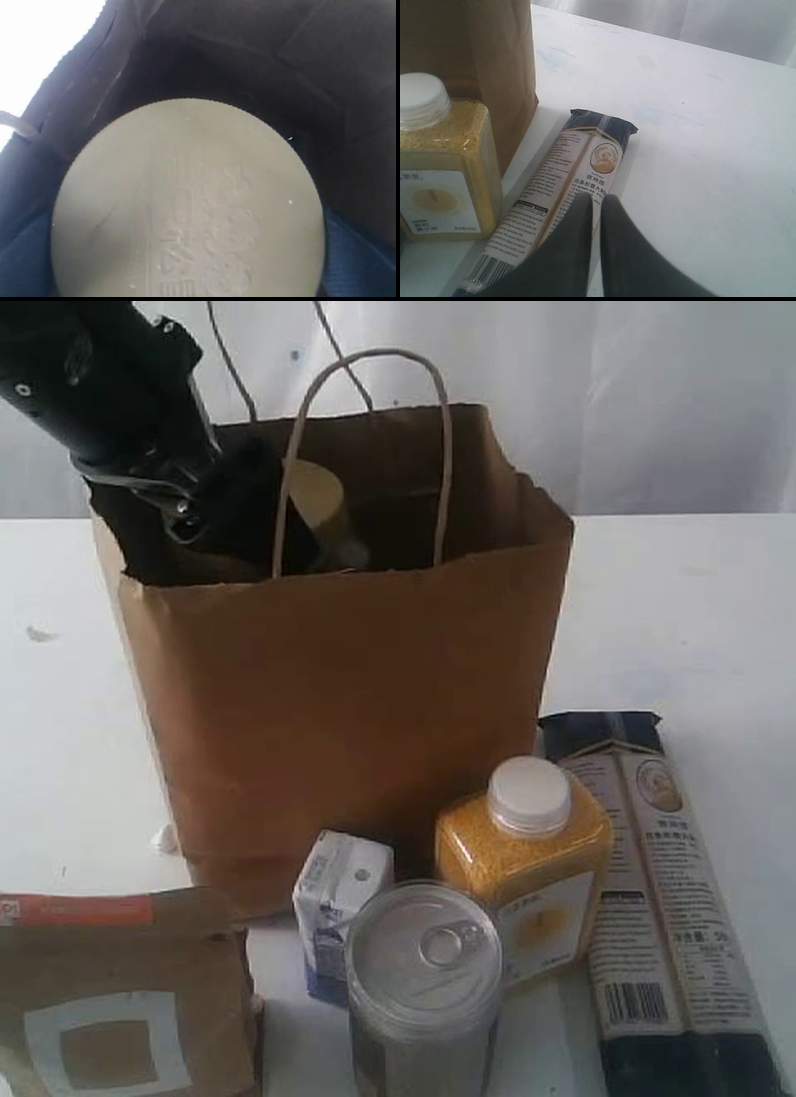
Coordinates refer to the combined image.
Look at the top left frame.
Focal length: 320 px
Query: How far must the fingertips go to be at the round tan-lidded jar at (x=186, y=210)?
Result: 14 millimeters
